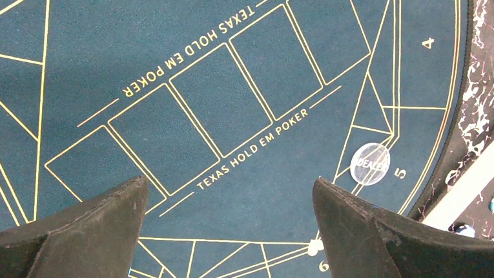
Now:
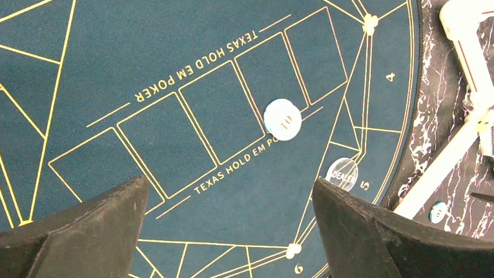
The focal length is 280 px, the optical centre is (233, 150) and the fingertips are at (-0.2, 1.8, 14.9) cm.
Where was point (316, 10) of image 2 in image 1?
out of view
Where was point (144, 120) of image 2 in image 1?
[136, 116]
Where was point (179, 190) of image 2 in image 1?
[181, 186]
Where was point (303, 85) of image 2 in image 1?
[314, 62]
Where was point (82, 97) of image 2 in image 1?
[69, 96]
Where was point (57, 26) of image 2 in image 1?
[35, 25]
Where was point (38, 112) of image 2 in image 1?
[28, 115]
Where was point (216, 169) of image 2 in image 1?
[219, 163]
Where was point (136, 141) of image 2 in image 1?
[130, 138]
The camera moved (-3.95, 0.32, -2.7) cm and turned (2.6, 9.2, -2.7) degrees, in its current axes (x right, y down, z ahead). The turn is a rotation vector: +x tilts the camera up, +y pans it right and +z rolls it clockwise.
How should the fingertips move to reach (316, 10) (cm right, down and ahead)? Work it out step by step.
Match in image 1: out of view, so can't triangulate
Depth by eye ≈ 29.4 cm
Right of the camera ≈ 8.9 cm
Down from the camera ≈ -14.8 cm
From the fingertips = (right, down, depth) - fingertips = (8.9, -14.8, 29.4) - (-0.2, 1.8, 14.9) = (9.1, -16.6, 14.5) cm
Would the fingertips close on that exact spot? no
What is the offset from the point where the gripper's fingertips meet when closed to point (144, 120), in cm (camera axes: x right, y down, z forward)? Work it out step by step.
Match in image 1: (136, 116)
Lens distortion: small
Corrected for the turn = (136, 116) rotated by (-2.6, -9.2, 2.7) degrees = (84, 121)
Shift in x = 84 - 144 = -60 px
Pixels from centre = 84 - 233 = -149 px
Depth = (focal length * move right - pixels from centre * move ahead) / shift = (280 * (-3.95) - (-149) * (-2.7)) / (-60) = (-1106 - 402.3) / (-60) = -1508.3 / (-60) = 25.1 cm
Right of the camera = (x - centre x) * depth / focal length = (144 - 233) * 25.1 / 280 = -8.0 cm
Down from the camera = (y - centre y) * depth / focal length = (120 - 150) * 25.1 / 280 = -2.7 cm
From the fingertips = (right, down, depth) - fingertips = (-8.0, -2.7, 25.1) - (-0.2, 1.8, 14.9) = (-7.8, -4.5, 10.2) cm
Would the fingertips close on that exact spot? no
